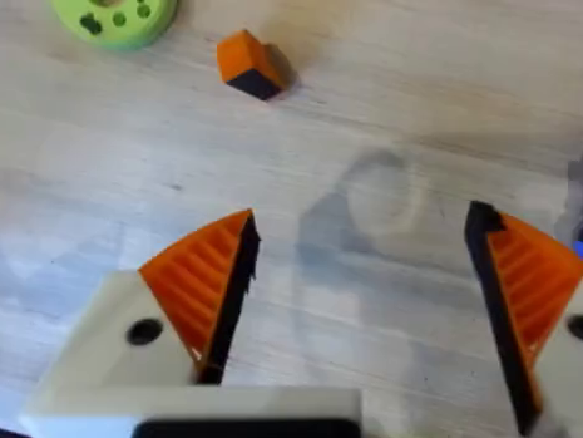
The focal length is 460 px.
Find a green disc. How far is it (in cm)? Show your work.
Location: (119, 24)
Edge pixels: (64, 24), (168, 24)
Apparent size = 168 − 64 = 104 px
Real size ≈ 7.5 cm
Distance from the camera = focal length × real size / apparent size = 460 × 7.5 / 104 = 33.2 cm
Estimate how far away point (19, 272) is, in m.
0.369
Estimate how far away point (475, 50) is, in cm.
32.8
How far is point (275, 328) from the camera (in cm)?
35.6
